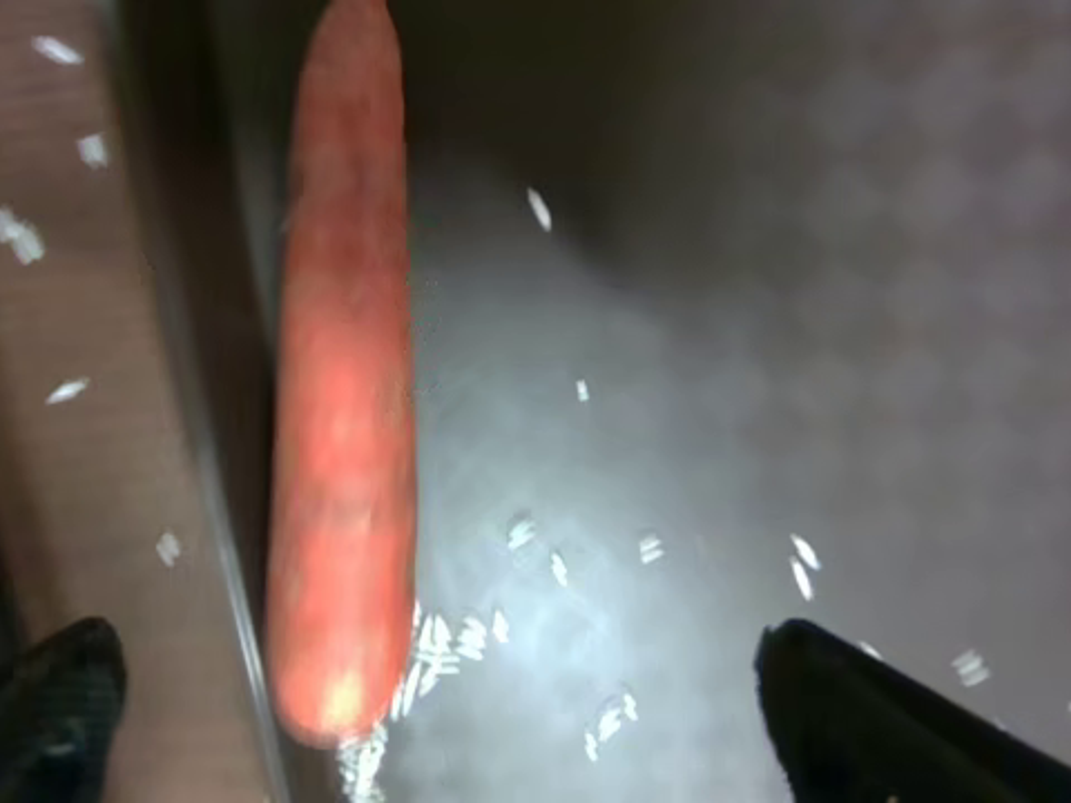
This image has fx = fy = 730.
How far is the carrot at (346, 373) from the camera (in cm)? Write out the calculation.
Physical size ~ 2.3 cm
Endpoints: (277, 370), (411, 376)
Apparent size = sqrt((411 - 277)**2 + (376 - 370)**2) = 134 px
Distance from the camera = focal length * physical size / apparent size = 730 * 2.3 / 134 = 12.5 cm
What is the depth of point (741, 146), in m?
0.129
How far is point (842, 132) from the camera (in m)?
0.128
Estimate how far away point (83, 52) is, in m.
0.124
